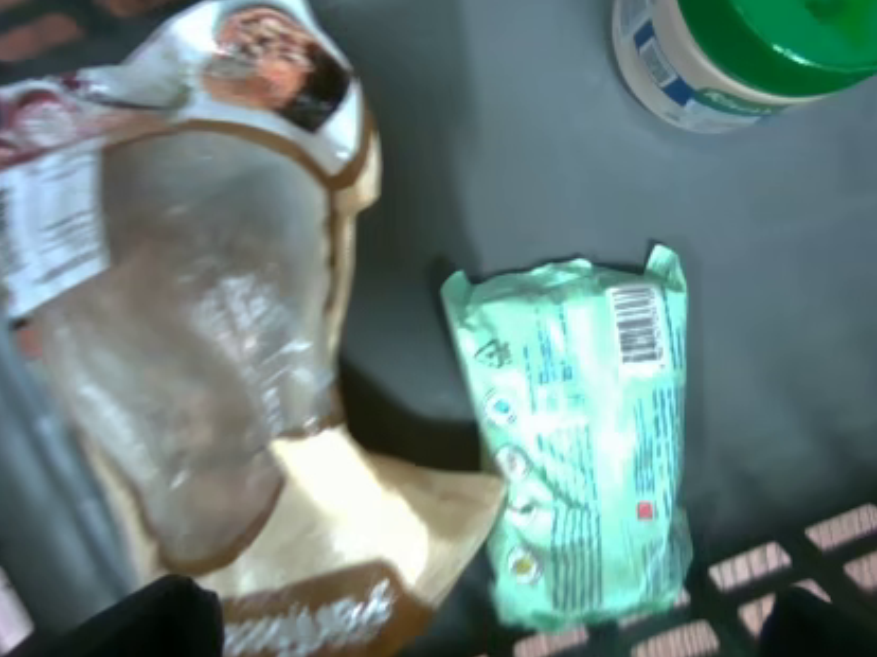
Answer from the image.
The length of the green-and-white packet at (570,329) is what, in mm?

Approx. 115mm.

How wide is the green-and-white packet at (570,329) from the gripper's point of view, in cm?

Approx. 6.1cm.

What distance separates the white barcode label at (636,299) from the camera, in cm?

Approx. 21.6cm.

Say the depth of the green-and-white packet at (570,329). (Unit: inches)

Approx. 8.4in.

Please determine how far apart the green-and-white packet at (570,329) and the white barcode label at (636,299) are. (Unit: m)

Approx. 0.023m.

